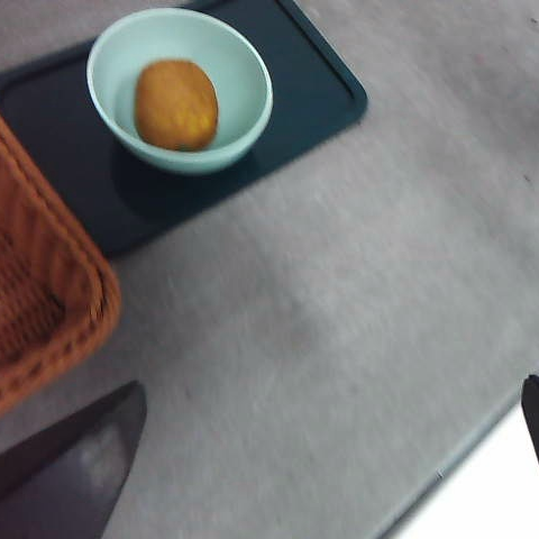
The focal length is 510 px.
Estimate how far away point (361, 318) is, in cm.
38.5
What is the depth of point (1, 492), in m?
0.077
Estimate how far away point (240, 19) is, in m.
0.454
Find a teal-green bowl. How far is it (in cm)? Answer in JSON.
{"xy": [236, 70], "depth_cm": 39.2}
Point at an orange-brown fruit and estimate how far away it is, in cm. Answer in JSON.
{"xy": [177, 102], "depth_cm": 35.5}
